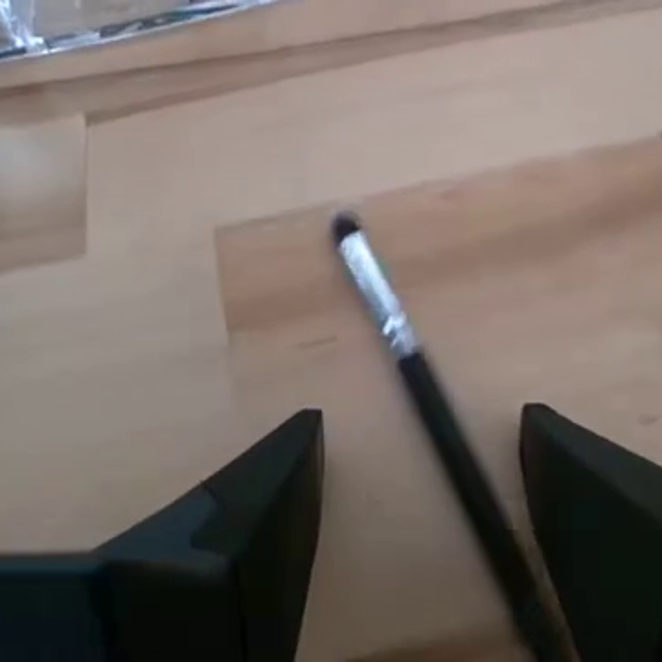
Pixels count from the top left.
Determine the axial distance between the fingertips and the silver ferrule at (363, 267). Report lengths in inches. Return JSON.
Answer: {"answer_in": 0.8}
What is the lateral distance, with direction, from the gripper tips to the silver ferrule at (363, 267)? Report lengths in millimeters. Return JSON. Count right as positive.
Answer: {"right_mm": -12}
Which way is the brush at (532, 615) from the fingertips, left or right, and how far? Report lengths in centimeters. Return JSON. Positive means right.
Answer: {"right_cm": 1.5}
